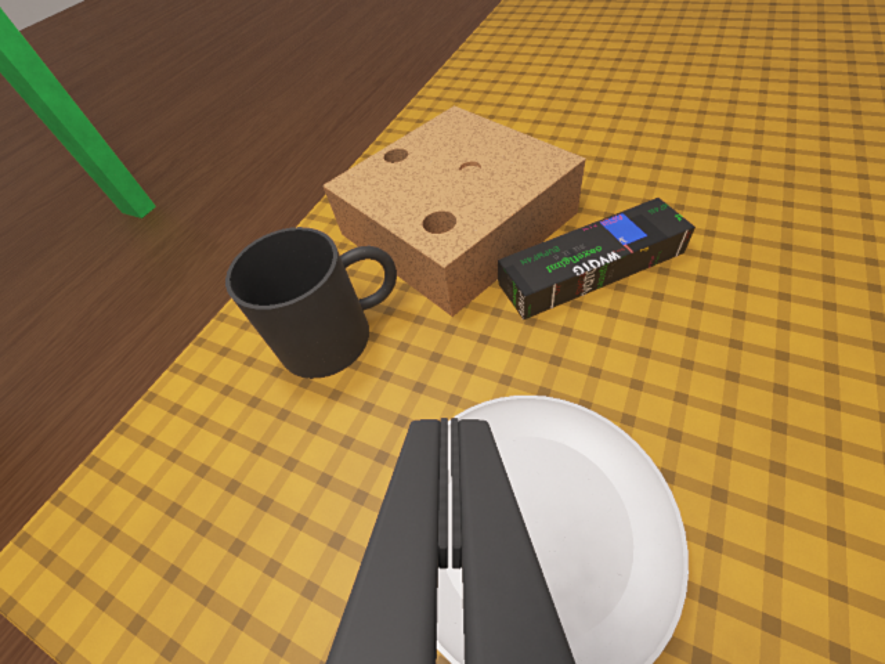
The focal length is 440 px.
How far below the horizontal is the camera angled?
approx. 53 deg
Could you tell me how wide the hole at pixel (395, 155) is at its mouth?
approx. 2.4 cm
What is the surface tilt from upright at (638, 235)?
approx. 90 deg
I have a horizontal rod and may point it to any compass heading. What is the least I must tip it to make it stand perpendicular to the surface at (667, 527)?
approx. 57 deg
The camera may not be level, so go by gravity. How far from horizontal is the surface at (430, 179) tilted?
approx. 0 deg
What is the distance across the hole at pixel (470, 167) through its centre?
approx. 1.9 cm
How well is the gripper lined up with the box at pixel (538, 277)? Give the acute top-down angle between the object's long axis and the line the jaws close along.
approx. 23 deg
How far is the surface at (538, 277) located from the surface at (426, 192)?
approx. 12.2 cm
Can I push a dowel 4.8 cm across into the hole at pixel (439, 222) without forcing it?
no
